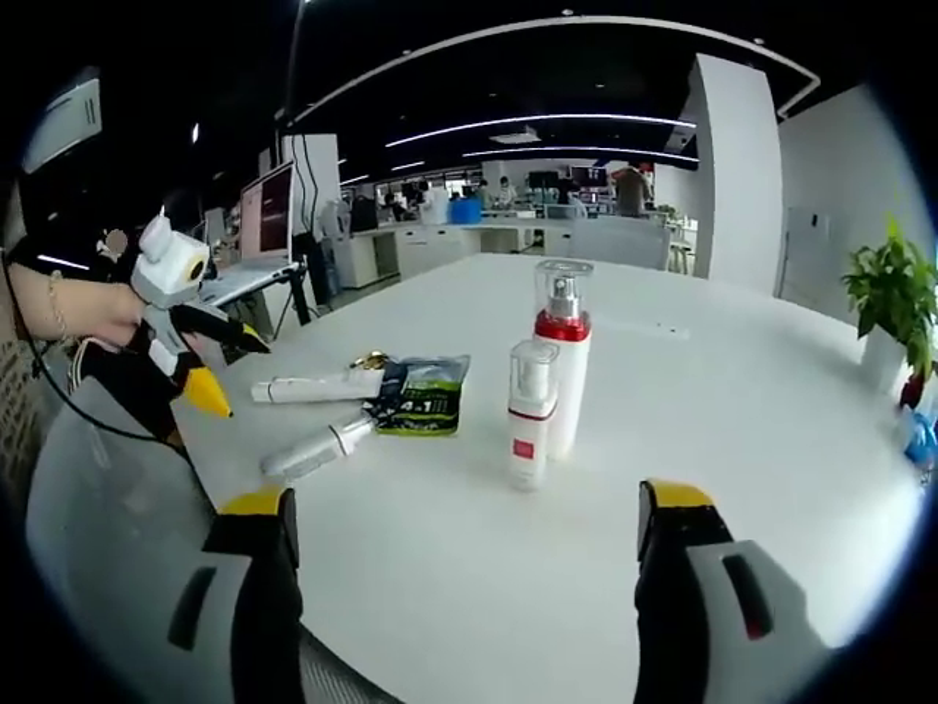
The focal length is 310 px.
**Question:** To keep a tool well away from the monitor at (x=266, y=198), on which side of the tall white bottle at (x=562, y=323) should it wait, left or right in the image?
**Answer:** right

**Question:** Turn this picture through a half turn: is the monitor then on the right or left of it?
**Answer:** right

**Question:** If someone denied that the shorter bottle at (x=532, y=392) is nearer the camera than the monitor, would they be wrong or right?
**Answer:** wrong

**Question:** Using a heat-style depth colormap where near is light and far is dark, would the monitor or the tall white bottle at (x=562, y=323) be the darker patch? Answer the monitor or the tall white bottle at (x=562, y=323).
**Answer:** the monitor

